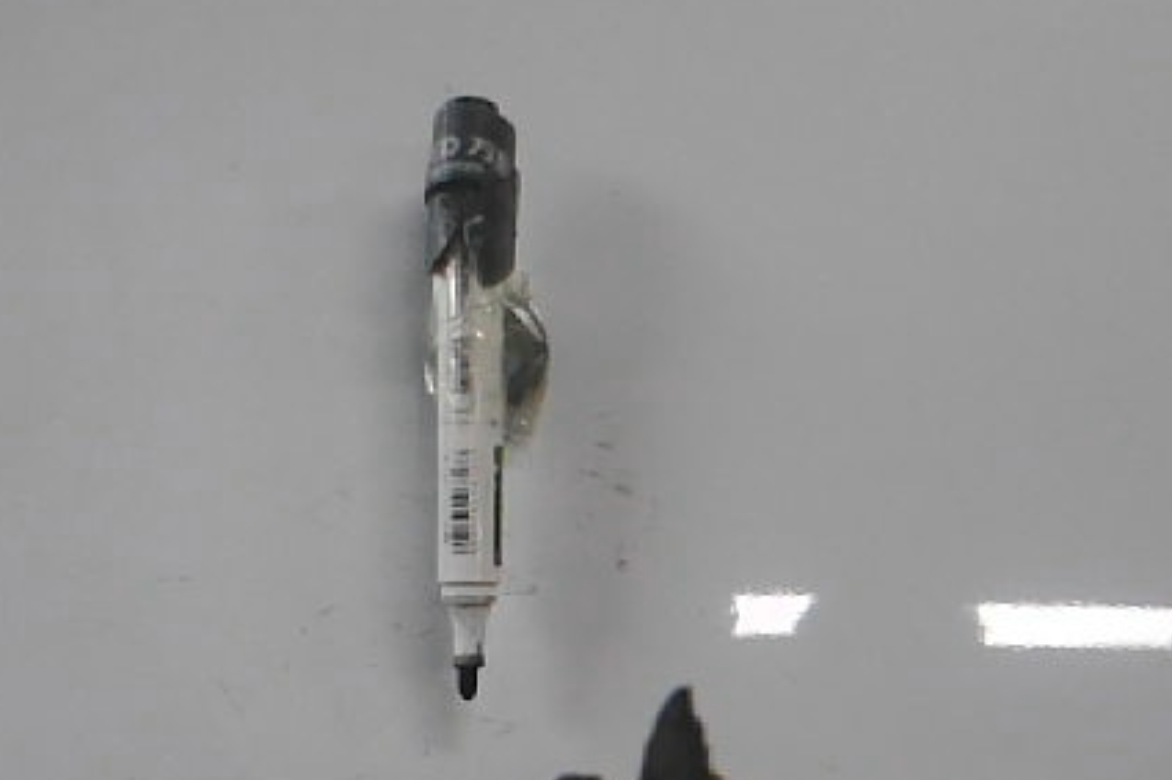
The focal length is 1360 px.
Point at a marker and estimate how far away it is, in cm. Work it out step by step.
Pixel: (470, 431)
Edge pixels: (482, 100), (492, 607)
Size in the image = √((492 - 482)² + (607 - 100)²) = 507 px
Actual size ≈ 11.5 cm
Depth = focal length × actual size / size in the image = 1360 × 11.5 / 507 = 30.8 cm
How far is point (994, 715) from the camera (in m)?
0.316
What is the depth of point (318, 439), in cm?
33.1
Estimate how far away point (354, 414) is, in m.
0.331
